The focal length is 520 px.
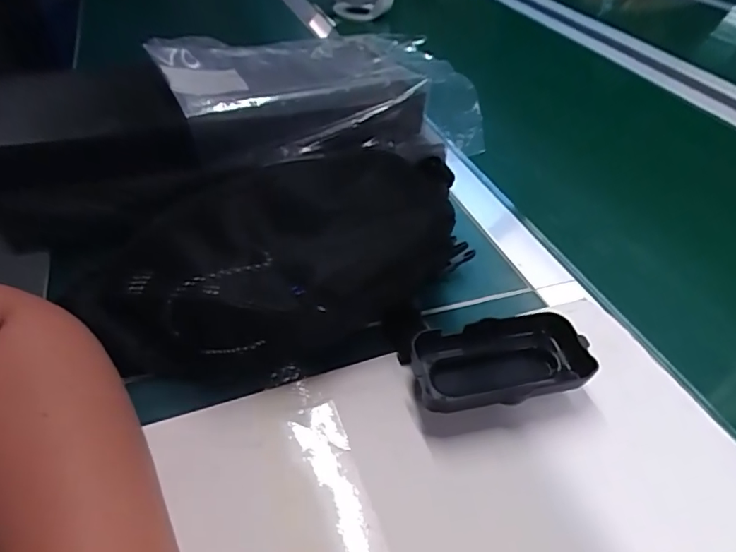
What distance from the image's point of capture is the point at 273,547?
256mm

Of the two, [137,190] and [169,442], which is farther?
[137,190]

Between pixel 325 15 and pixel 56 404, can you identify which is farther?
pixel 325 15

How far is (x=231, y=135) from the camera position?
15.61 inches

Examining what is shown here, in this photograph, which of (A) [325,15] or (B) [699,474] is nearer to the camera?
(B) [699,474]

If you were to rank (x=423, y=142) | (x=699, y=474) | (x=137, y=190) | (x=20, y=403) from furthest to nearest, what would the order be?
(x=423, y=142) → (x=137, y=190) → (x=699, y=474) → (x=20, y=403)

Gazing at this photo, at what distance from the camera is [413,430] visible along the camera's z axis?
0.997 feet

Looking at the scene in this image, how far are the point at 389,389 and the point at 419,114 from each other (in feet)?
0.780

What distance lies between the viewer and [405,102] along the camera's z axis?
0.424m

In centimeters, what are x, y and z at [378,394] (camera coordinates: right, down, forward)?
(0.7, 7.3, 32.0)

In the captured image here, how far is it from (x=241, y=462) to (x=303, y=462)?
0.109 ft

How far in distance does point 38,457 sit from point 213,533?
9.0 cm

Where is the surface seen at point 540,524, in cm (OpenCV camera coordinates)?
(9.1, 13.1, 27.4)

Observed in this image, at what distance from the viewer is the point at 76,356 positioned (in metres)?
0.255

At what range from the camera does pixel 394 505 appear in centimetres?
27.5

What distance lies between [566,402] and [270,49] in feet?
1.270

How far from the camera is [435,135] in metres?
0.458

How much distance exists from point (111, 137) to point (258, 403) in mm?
221

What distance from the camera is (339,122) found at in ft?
1.349

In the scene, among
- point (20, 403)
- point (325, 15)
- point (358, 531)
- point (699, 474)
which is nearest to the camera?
point (20, 403)

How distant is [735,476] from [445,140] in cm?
32.0

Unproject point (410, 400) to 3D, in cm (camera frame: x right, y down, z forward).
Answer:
(2.6, 7.6, 31.8)

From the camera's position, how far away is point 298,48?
0.490 metres
